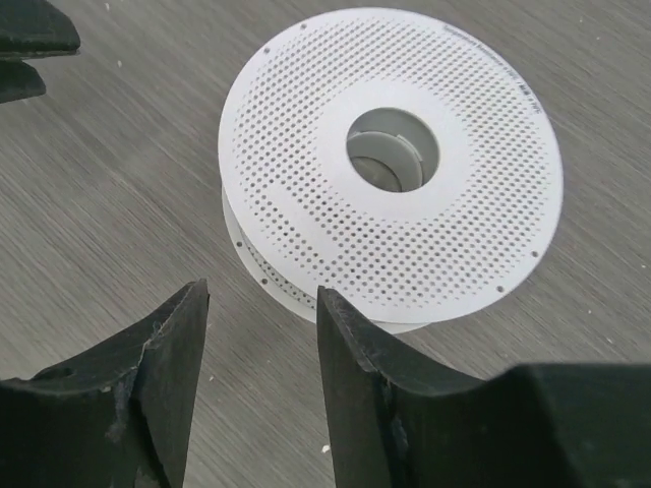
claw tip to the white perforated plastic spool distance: 0.12 meters
